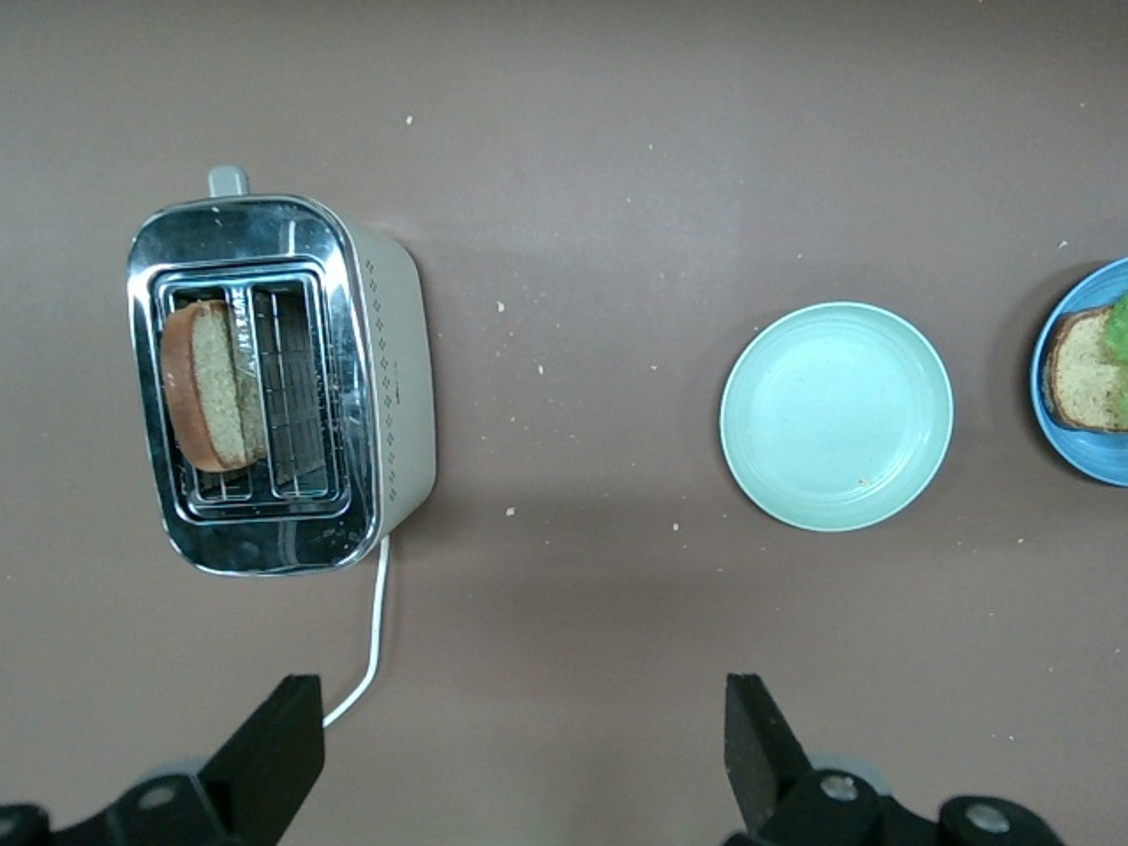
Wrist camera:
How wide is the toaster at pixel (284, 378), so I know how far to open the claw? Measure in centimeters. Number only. 20.6
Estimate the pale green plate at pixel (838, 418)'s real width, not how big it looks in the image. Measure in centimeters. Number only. 19.7
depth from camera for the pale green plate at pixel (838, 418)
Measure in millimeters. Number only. 599
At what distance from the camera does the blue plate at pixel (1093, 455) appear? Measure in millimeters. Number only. 586
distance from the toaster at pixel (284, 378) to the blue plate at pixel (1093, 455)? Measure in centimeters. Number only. 66.4
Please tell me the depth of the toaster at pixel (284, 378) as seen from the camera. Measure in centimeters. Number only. 47.0
